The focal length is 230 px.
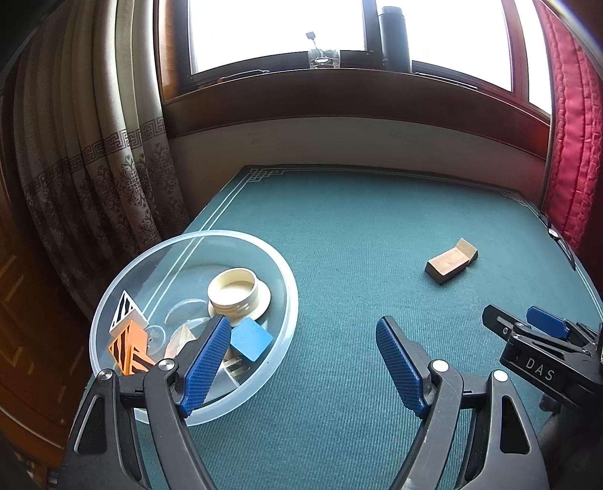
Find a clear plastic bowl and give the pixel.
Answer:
(241, 241)

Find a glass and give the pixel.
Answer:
(323, 58)

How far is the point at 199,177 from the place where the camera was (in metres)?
0.58

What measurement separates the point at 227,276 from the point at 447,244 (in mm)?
287

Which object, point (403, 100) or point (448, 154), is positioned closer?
point (403, 100)

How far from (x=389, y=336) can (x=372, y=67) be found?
0.56 meters

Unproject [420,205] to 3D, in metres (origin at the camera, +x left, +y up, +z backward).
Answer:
(-0.205, 0.084, -0.359)

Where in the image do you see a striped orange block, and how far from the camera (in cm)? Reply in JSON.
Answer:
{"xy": [125, 348], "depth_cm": 14.8}

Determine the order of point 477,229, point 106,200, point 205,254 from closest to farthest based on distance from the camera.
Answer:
point 205,254, point 477,229, point 106,200

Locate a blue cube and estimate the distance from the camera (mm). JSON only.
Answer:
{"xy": [251, 342], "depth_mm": 171}

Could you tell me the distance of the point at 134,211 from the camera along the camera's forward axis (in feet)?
1.57

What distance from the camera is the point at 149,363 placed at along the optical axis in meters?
0.14

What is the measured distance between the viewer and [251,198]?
409 millimetres

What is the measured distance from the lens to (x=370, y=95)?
1.285ft

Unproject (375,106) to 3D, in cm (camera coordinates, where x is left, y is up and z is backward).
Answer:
(-15.7, 31.7, -40.7)

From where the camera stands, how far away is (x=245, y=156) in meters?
0.53

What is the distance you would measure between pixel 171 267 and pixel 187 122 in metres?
0.42

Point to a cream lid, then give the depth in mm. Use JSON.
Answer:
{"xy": [233, 292], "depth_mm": 213}

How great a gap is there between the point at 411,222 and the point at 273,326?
0.25 metres

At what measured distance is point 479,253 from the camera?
26.0cm

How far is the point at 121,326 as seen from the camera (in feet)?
0.56

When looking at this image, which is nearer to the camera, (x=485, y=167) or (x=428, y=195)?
(x=428, y=195)
